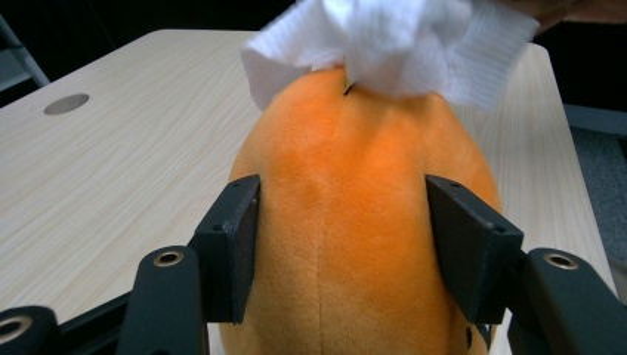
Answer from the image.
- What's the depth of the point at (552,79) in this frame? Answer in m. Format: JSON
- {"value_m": 0.311}
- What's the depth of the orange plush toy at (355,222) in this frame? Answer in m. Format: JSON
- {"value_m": 0.081}
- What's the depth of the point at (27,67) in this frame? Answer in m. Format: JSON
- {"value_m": 1.521}
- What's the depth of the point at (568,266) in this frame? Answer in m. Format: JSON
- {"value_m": 0.060}
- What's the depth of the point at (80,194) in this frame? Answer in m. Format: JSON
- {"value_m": 0.254}
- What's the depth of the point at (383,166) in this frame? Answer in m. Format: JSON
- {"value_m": 0.089}
